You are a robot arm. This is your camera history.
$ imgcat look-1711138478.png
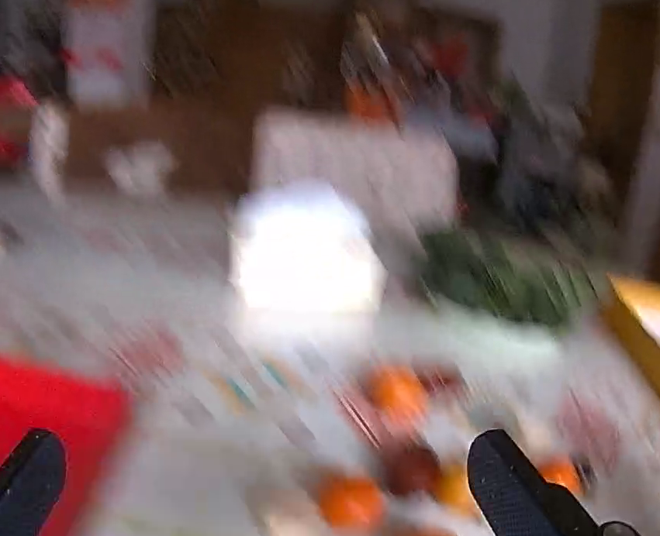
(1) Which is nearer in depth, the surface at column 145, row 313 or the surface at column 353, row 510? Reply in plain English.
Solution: The surface at column 353, row 510, by the look of it.
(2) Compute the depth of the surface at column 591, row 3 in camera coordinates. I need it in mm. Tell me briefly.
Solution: Around 3328 mm.
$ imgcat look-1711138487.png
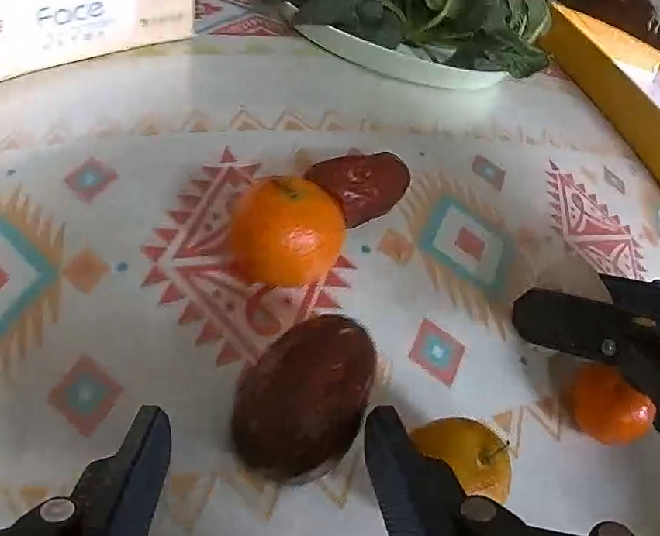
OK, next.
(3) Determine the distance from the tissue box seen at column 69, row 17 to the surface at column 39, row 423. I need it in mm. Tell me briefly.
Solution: Straight line: 190 mm.
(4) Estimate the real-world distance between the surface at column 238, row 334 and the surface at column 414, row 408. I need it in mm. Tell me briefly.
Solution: About 61 mm.
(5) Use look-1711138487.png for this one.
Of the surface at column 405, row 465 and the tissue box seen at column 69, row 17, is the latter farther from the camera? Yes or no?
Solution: yes
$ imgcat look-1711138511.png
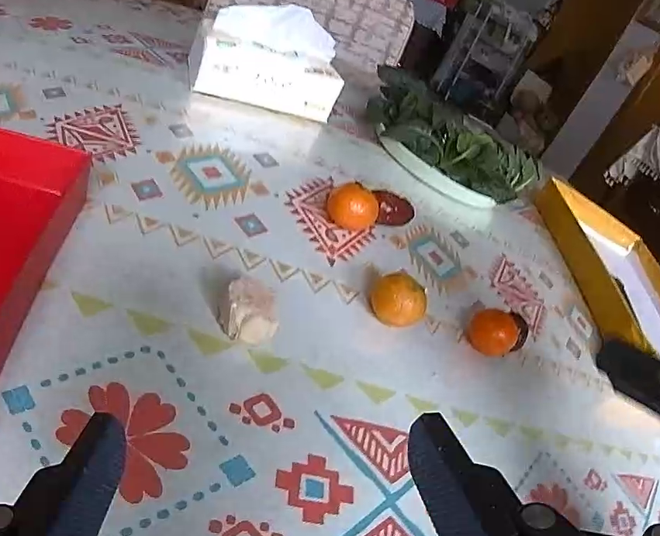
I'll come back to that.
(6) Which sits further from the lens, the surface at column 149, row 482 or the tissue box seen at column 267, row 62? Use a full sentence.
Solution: The tissue box seen at column 267, row 62 is the farther one.
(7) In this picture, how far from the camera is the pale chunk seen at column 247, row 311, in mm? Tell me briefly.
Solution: Depth: 227 mm.
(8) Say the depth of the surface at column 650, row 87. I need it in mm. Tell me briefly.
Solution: Around 2235 mm.
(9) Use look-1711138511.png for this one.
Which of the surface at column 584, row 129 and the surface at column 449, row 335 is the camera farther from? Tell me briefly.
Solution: The surface at column 584, row 129 sits farther back.
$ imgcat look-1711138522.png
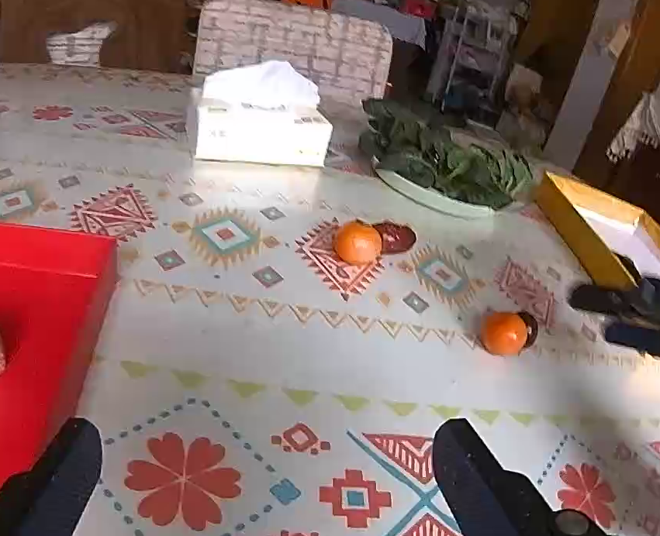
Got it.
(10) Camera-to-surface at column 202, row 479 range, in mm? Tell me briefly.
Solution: Roughly 205 mm.
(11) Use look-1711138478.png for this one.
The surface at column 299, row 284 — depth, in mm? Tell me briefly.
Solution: Approximately 458 mm.
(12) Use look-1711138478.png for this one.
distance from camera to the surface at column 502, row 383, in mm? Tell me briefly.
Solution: Its depth is about 391 mm.
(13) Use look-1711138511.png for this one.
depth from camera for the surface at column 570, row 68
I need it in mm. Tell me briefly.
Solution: About 3127 mm from the camera.
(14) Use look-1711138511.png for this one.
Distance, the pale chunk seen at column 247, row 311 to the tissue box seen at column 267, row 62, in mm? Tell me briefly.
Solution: That's roughly 276 mm.
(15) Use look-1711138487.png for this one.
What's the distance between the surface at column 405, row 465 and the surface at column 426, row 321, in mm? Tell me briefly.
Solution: About 87 mm.
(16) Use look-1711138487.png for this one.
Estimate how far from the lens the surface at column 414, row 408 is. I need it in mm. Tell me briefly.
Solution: Estimated at 145 mm.
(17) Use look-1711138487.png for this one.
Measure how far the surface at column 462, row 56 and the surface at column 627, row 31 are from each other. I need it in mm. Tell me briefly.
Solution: I'd say 1489 mm.
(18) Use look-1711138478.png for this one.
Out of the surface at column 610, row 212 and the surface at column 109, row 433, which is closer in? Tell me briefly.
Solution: the surface at column 109, row 433
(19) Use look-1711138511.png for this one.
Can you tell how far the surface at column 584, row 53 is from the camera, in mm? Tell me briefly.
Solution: Around 2993 mm.
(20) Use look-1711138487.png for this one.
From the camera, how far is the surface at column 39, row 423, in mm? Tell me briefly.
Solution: Close to 112 mm.
